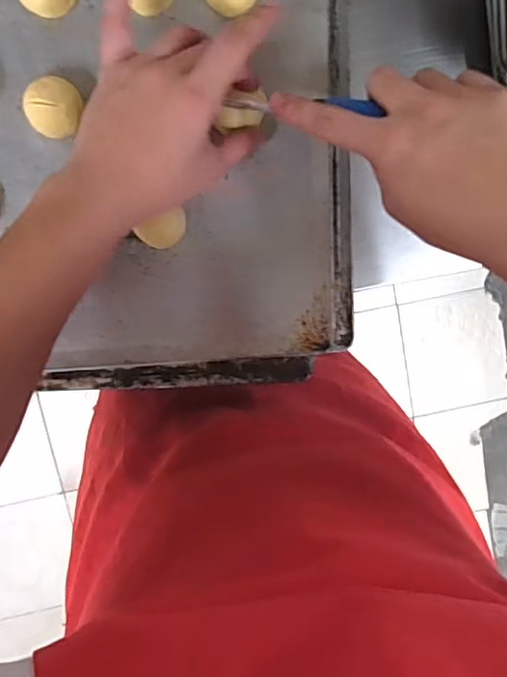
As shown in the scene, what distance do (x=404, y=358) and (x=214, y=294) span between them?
1.080 metres

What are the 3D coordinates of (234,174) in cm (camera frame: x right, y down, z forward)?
(-1.5, -12.9, 42.7)

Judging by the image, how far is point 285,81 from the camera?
16.28 inches

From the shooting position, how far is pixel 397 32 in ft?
1.509

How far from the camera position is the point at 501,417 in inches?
59.09

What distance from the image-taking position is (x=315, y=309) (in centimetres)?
45.7

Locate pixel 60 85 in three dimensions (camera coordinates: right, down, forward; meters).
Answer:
(-0.137, -0.180, 0.379)

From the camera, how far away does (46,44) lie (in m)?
0.392

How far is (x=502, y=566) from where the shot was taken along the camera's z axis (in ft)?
5.356

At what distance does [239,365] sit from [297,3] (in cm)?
28.5

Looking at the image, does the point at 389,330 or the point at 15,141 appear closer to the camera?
the point at 15,141

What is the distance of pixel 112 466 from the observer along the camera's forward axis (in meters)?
0.500

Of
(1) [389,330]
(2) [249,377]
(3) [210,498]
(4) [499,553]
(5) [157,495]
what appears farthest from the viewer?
(4) [499,553]

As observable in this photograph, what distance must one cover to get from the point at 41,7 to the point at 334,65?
8.73 inches

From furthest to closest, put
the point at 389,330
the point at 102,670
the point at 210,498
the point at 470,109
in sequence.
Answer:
the point at 389,330, the point at 210,498, the point at 470,109, the point at 102,670

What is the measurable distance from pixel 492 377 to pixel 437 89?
4.206 feet

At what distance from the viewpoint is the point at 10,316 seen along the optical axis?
0.999 feet

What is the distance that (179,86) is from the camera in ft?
1.039

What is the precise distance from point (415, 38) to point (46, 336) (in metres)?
0.387

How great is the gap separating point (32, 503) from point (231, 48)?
1.378 meters

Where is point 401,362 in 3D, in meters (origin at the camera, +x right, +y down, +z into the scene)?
(0.377, 0.056, 1.448)

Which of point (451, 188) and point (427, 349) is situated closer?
point (451, 188)

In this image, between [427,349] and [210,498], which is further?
[427,349]
